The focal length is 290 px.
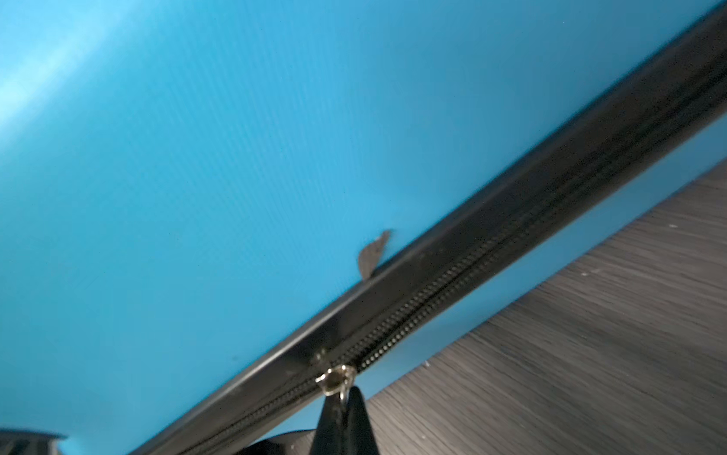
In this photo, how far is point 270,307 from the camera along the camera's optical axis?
7.1 cm

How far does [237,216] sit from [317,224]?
0.052ft

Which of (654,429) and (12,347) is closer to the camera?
(12,347)

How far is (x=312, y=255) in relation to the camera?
0.065 metres

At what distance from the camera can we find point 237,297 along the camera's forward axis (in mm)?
66

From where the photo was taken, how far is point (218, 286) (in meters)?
0.062

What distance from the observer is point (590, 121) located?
66 millimetres

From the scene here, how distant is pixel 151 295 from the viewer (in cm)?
5.9

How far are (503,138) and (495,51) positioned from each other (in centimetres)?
1.6

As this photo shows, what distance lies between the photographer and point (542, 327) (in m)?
0.160

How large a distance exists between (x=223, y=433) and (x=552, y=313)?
0.538ft

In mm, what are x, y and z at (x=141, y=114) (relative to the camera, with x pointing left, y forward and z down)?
(34, 43, -16)

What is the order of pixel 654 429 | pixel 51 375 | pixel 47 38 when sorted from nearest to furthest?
pixel 47 38 → pixel 51 375 → pixel 654 429

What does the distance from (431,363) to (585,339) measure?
0.077 metres

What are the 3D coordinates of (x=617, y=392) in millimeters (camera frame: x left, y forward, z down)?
(-114, 137, 70)

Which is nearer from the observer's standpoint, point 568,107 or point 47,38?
point 47,38

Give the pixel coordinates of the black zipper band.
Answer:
(532, 241)

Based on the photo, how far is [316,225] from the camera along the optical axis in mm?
61
